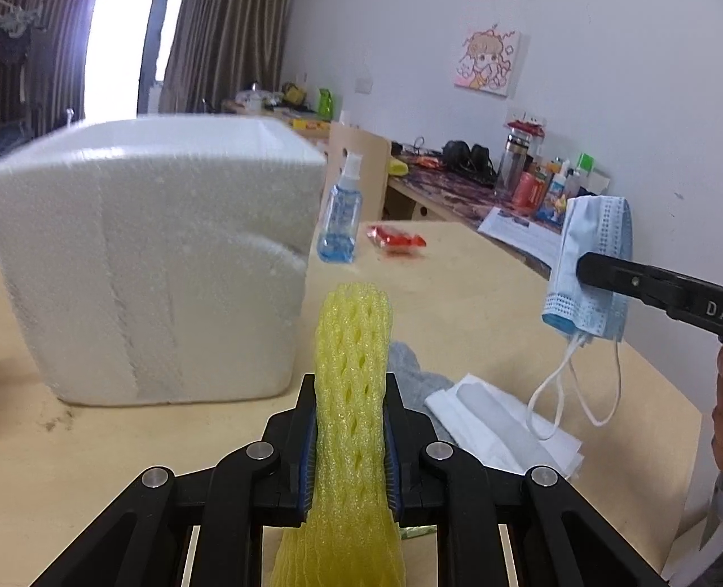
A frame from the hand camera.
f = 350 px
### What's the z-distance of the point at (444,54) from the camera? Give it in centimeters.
About 131.0 centimeters.

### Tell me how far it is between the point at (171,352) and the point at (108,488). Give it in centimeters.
They're about 9.4 centimeters apart.

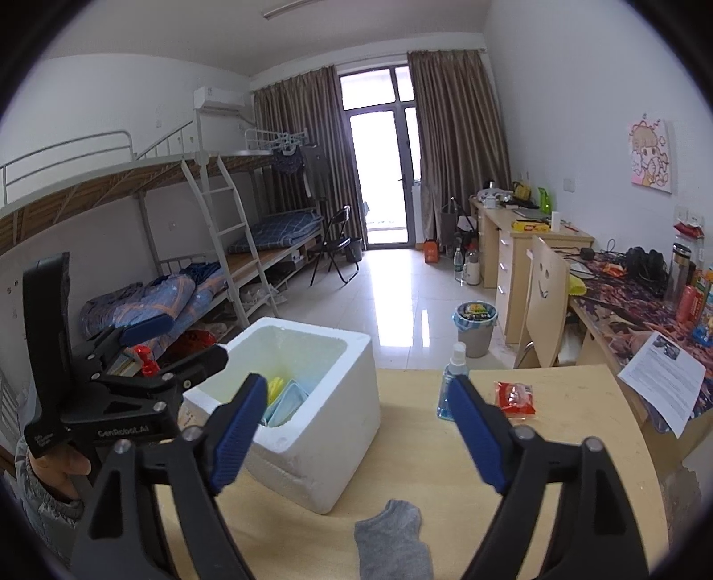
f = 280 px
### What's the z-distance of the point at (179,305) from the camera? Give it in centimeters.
About 134.4 centimeters.

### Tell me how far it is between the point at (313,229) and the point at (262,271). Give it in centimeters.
They're about 150.7 centimeters apart.

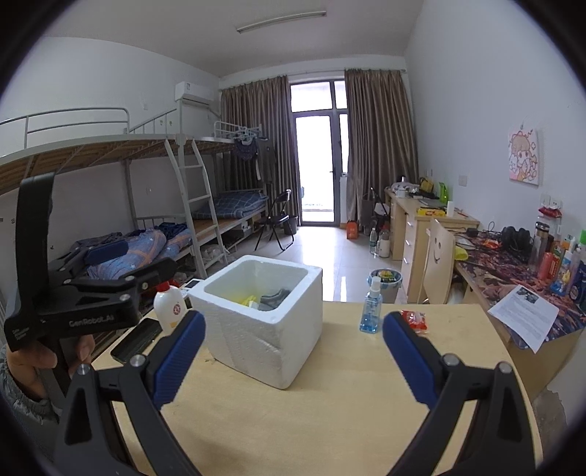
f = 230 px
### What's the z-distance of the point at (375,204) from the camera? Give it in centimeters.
About 294.6 centimeters.

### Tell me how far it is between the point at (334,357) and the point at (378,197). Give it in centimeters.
They're about 293.4 centimeters apart.

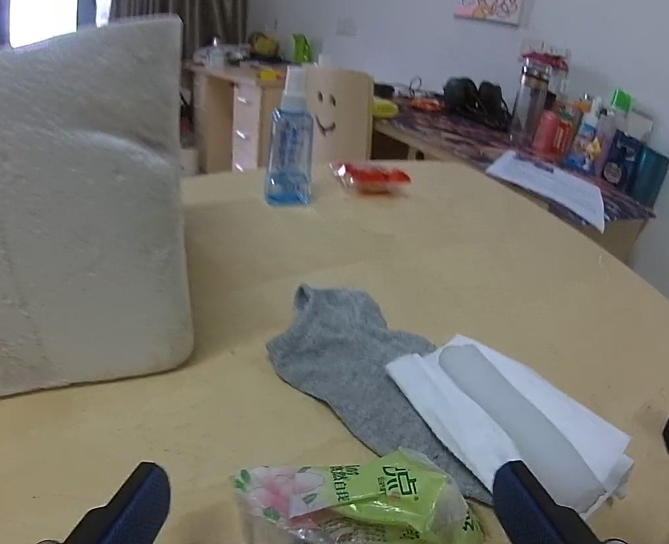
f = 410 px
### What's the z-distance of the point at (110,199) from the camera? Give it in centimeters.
About 13.3 centimeters.

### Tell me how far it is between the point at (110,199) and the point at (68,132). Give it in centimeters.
They're about 3.1 centimeters apart.

